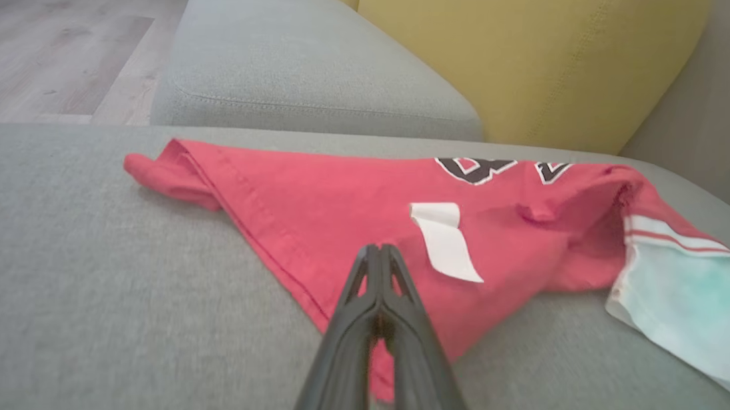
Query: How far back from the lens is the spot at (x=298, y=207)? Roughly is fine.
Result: approx. 192 mm
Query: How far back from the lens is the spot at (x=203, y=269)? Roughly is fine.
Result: approx. 168 mm
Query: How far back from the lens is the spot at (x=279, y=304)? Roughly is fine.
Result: approx. 160 mm
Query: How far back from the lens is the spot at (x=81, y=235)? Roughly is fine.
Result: approx. 172 mm
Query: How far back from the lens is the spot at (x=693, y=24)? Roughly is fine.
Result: approx. 524 mm
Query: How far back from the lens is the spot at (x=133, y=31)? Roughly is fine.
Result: approx. 1607 mm
